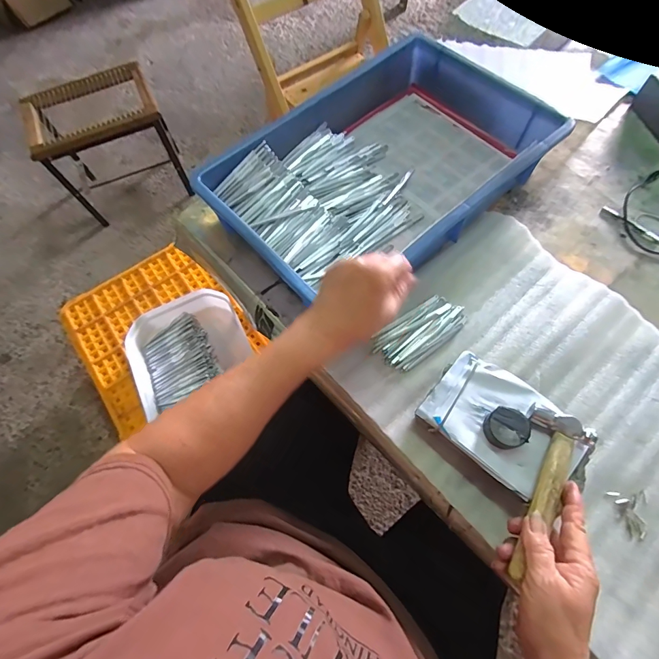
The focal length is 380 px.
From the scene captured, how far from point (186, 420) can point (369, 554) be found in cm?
35.9

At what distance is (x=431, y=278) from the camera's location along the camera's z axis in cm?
51.0

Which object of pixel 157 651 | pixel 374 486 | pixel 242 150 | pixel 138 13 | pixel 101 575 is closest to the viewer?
pixel 157 651

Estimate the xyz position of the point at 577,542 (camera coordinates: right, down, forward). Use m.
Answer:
(0.207, 0.178, 0.321)

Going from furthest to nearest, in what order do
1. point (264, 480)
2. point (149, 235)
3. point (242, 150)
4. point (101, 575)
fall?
point (149, 235) → point (264, 480) → point (242, 150) → point (101, 575)

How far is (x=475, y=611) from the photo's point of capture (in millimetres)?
448

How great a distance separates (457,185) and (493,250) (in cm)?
12.9

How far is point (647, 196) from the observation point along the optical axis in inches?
21.61

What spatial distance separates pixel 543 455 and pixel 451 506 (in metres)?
0.108

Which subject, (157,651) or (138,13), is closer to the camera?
(157,651)

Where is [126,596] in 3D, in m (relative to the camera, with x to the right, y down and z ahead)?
(-0.112, 0.147, 0.213)

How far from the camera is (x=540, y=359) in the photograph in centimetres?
45.6

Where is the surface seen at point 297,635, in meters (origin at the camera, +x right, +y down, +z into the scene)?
(-0.020, 0.187, 0.236)

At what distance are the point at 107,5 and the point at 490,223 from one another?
241.1cm

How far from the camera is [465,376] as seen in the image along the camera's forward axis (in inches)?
16.39

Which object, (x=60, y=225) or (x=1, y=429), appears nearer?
(x=1, y=429)

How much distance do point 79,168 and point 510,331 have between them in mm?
1533

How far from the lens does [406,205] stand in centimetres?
55.4

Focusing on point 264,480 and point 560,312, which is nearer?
point 560,312

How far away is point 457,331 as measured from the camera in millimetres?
481

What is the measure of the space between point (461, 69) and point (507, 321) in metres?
0.407

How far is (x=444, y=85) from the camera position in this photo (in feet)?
2.054

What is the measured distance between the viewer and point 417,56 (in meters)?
0.617
